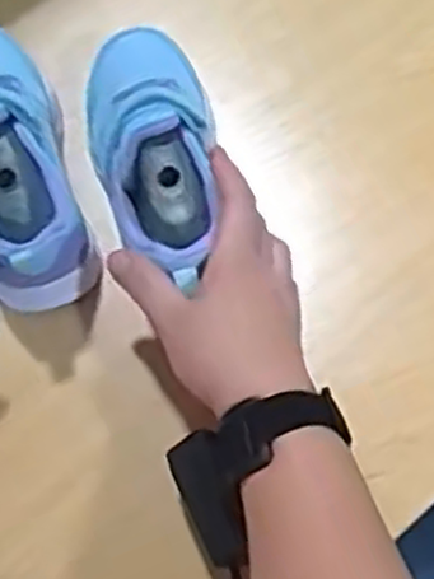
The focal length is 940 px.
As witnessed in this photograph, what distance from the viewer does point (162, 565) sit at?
0.515 meters

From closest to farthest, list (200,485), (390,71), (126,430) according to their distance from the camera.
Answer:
(200,485)
(126,430)
(390,71)

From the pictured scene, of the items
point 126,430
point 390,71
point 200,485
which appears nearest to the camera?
point 200,485

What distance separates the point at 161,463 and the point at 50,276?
4.78 inches

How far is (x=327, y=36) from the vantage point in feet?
2.050

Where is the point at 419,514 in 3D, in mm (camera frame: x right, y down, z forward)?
(113, 126, 515)

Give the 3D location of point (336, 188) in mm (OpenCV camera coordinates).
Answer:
(76, -64, 593)

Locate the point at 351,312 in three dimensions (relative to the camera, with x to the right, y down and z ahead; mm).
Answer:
(81, 14, 562)

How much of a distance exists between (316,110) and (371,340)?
0.158m

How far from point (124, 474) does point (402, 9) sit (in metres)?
0.355

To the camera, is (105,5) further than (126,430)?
Yes

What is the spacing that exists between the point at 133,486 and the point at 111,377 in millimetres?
66

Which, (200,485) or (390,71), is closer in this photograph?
(200,485)

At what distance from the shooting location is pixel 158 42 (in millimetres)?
592

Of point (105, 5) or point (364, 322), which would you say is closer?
point (364, 322)

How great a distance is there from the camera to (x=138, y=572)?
51.5 centimetres

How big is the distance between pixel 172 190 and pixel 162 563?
0.201m

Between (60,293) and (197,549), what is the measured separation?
16.7cm

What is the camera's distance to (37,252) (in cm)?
52.5

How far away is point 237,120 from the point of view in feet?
1.994

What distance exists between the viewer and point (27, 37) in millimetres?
665

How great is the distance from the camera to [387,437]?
527mm

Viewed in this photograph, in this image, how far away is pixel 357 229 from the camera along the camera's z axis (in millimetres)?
582
